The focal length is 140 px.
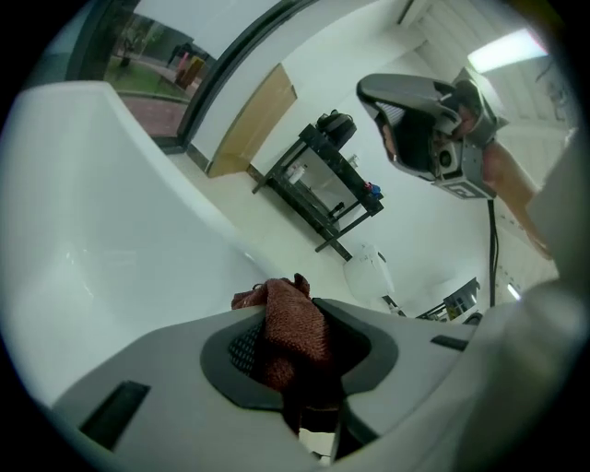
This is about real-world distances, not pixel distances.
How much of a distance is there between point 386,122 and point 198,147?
51.84 inches

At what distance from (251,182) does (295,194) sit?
22.09 inches

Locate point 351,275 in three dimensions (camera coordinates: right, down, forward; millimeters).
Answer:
(699, 512, 1670)

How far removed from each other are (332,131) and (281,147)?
56.4cm

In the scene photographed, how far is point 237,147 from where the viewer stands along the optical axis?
102.4cm

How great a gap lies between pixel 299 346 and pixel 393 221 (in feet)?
6.961

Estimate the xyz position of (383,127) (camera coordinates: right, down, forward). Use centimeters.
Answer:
(10.3, -12.7, 12.4)

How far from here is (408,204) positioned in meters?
1.554

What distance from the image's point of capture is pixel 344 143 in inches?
42.74

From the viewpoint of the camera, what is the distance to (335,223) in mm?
1498

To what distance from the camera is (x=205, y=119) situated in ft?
2.536

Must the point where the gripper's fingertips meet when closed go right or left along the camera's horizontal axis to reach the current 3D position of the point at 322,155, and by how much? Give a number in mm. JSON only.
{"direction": "right", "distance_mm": 204}

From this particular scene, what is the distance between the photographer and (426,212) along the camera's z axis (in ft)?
5.100

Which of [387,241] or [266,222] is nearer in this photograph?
[266,222]

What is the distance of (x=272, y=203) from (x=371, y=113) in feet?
4.775

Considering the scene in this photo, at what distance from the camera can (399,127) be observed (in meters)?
0.105

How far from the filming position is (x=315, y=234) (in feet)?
6.224

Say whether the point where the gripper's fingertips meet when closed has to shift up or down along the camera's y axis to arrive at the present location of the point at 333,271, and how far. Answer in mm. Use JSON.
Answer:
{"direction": "down", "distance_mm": 390}

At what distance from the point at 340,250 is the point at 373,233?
537 millimetres

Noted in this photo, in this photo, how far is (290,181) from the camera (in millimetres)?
1258

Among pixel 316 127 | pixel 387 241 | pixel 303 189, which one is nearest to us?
pixel 316 127

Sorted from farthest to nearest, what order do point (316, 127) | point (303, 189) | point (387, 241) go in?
point (387, 241)
point (303, 189)
point (316, 127)

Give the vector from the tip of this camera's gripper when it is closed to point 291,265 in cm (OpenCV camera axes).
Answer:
(-4.9, 20.2, 105.7)

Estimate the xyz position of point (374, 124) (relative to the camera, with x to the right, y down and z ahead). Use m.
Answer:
(0.858, -1.213, 1.179)

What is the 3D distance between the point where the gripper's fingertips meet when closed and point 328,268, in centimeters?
156.9

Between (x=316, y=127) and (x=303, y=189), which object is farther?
(x=303, y=189)

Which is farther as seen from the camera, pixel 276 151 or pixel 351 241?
pixel 351 241
